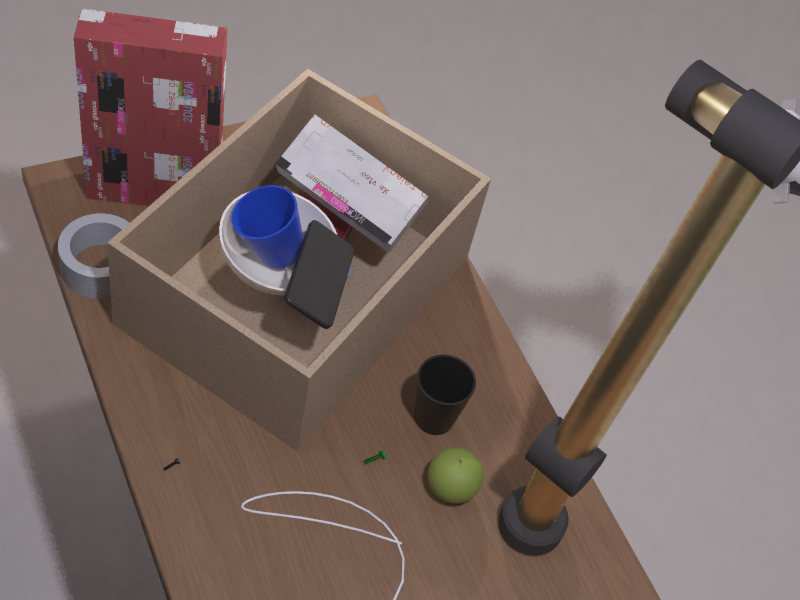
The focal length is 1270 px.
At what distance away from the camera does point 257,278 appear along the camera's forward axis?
1627mm

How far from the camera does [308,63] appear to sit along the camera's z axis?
2.976 m

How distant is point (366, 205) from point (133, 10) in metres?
1.568

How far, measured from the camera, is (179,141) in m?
1.658

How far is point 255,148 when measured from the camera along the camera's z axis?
1701mm

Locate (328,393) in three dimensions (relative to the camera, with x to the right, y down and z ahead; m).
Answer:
(-0.087, 0.114, 1.545)

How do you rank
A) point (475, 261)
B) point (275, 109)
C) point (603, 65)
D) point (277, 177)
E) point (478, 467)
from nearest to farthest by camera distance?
1. point (478, 467)
2. point (275, 109)
3. point (277, 177)
4. point (475, 261)
5. point (603, 65)

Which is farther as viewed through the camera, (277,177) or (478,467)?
(277,177)

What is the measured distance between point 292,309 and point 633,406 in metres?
1.059

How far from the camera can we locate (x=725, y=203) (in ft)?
3.750

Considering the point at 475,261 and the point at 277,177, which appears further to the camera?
the point at 475,261

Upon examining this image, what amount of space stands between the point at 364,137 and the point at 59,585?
0.973 metres

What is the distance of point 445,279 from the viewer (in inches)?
68.92

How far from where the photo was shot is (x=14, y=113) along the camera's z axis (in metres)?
2.753

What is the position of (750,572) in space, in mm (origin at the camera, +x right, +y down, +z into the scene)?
(651, 506, 2353)

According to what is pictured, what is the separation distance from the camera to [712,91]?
1.263 metres

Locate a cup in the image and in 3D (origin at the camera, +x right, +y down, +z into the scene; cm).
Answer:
(266, 220), at (-17.3, -10.3, 164.0)

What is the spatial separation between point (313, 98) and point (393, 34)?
1.385 meters
